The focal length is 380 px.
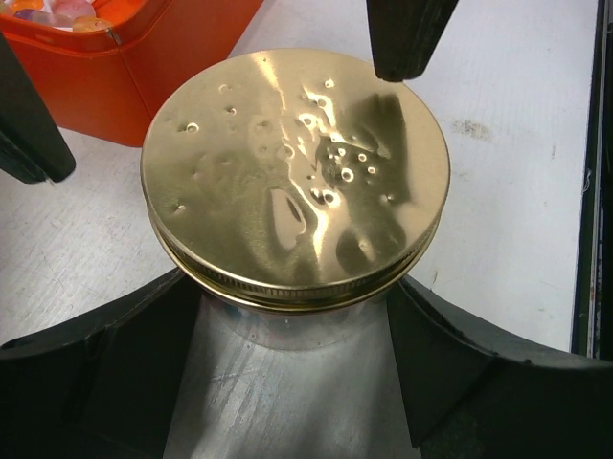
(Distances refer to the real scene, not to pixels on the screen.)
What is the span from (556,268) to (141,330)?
161 mm

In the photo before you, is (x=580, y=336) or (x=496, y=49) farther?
(x=496, y=49)

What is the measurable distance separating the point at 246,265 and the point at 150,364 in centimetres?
4.5

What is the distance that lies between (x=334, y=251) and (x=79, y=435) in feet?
0.207

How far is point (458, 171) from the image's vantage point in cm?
17.9

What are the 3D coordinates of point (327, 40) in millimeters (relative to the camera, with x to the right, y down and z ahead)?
(13, -113, 219)

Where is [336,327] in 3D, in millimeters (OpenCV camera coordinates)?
(12, 36, 143)

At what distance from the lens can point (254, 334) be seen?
140mm

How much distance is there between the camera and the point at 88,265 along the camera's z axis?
0.505 ft

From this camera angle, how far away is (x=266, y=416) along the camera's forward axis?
13.0cm

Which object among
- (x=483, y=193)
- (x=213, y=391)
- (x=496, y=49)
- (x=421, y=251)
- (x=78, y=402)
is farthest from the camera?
(x=496, y=49)

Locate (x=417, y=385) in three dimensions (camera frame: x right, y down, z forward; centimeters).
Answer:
(3.2, 4.3, 10.6)

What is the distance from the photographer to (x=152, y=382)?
0.340ft

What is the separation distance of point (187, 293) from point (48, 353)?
6.7 centimetres

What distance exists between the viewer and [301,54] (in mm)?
116

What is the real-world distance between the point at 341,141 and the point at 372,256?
34 mm

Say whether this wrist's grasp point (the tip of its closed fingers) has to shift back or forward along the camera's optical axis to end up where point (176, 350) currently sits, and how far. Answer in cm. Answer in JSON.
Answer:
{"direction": "back", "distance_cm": 2.8}

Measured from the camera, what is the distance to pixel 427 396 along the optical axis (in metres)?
0.096

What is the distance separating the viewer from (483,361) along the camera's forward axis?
0.067m

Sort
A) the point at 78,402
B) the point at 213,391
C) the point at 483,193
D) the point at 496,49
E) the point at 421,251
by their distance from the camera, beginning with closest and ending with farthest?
the point at 78,402 < the point at 421,251 < the point at 213,391 < the point at 483,193 < the point at 496,49

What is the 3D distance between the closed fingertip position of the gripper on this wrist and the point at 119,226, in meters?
0.079

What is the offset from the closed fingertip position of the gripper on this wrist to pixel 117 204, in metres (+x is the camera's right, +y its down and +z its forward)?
(-0.079, -0.030, 0.018)

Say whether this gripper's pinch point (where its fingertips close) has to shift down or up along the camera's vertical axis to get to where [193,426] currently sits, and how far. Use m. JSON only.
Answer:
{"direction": "down", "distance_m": 0.049}

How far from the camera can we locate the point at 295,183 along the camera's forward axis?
94 mm

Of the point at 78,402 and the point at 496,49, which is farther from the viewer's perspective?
the point at 496,49

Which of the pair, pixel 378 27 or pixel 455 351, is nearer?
pixel 455 351
